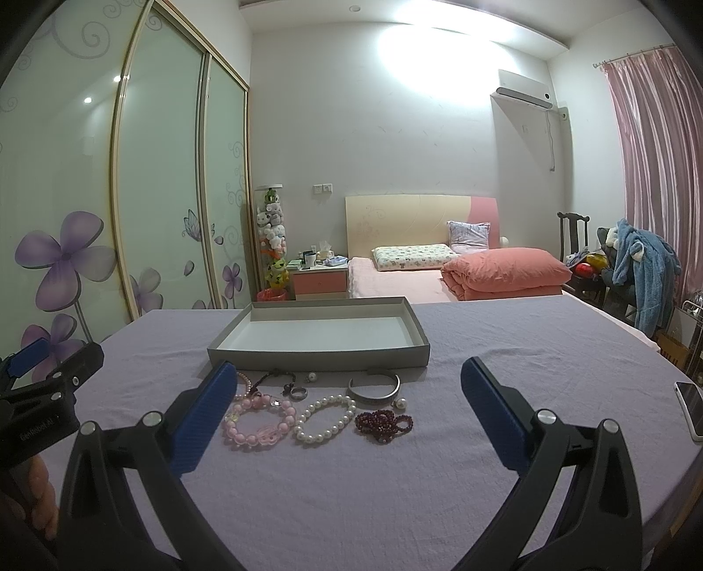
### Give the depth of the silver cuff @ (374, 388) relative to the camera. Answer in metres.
0.324 metres.

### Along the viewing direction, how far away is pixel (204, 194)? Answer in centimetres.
146.3 centimetres.

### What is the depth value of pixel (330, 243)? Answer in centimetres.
242.9 centimetres.

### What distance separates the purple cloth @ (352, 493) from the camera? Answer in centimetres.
18.0 centimetres.

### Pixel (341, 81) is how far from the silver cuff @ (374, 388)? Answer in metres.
2.661 metres.

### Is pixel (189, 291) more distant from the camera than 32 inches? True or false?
True.

